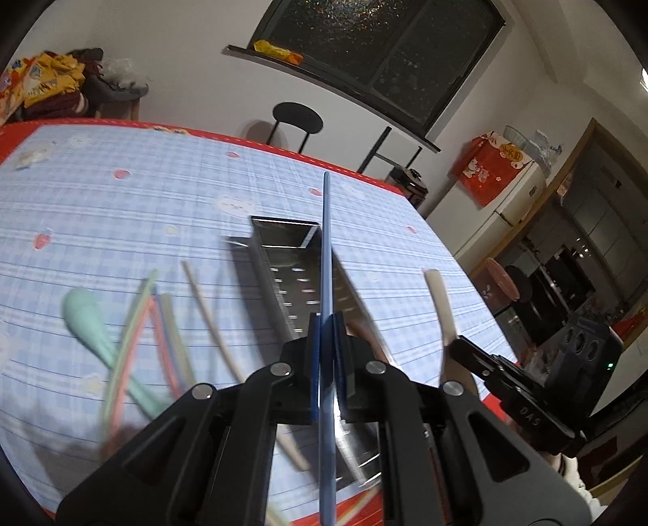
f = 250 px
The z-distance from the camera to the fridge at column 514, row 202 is 138.9 cm.
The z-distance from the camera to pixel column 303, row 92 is 106.2 cm.
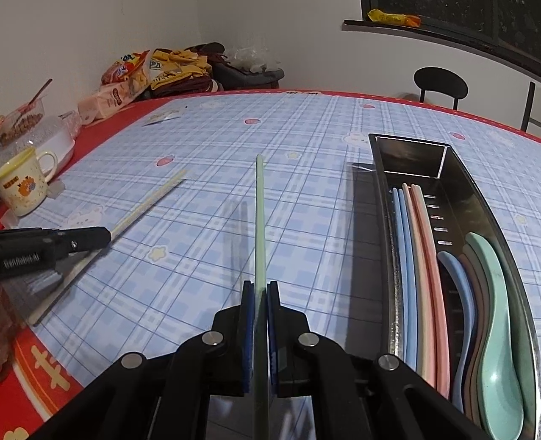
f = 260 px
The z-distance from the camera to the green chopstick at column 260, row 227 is 15.4 cm.
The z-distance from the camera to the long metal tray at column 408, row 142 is 23.6 cm.
